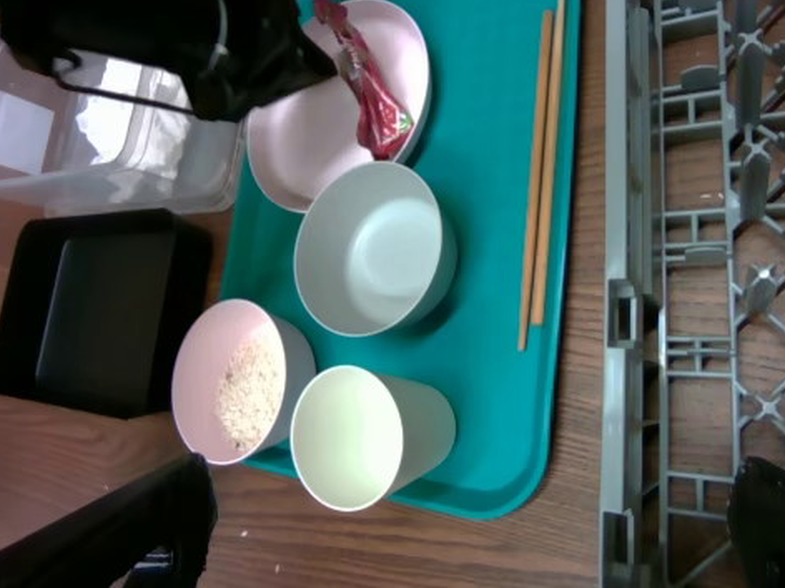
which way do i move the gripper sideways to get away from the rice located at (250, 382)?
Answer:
Right
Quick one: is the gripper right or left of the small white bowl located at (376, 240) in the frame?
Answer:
Right
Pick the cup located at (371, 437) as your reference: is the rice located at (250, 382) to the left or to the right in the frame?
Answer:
Left
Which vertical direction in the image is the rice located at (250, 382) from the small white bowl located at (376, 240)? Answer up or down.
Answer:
Down
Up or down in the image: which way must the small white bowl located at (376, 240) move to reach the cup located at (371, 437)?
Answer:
Down
